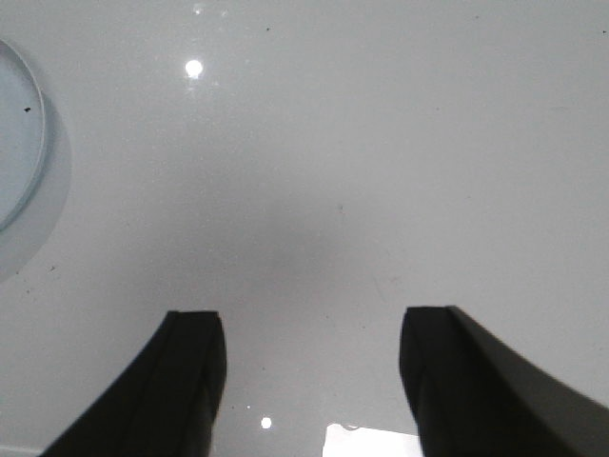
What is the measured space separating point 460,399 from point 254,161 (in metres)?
0.273

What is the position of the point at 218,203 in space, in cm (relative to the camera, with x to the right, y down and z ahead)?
(-5.9, -1.0, 33.3)

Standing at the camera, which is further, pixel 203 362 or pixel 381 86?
pixel 381 86

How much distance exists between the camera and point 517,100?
0.354 m

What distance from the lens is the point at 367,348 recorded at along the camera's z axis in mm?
311

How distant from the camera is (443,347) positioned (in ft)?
0.316

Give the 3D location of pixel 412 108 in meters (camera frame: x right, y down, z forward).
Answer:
(0.083, -0.082, 0.351)

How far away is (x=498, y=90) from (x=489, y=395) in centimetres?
32.3

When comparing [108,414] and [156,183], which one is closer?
[108,414]

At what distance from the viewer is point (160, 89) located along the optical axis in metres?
0.352

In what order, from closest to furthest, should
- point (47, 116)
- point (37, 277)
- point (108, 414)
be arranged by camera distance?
1. point (108, 414)
2. point (37, 277)
3. point (47, 116)

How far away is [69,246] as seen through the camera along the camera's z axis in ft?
1.063

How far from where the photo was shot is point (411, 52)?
362 mm

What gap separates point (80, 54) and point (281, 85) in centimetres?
15.3

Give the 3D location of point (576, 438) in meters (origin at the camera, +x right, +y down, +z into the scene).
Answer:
(0.038, 0.031, 0.066)

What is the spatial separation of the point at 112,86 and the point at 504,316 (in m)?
0.324

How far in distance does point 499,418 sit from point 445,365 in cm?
1.5

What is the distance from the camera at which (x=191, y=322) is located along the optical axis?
0.341 feet

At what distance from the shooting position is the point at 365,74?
357mm

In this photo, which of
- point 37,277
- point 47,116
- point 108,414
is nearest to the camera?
point 108,414

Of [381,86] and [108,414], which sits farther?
[381,86]

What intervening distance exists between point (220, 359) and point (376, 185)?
25.0cm

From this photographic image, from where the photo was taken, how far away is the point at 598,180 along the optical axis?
1.118 ft
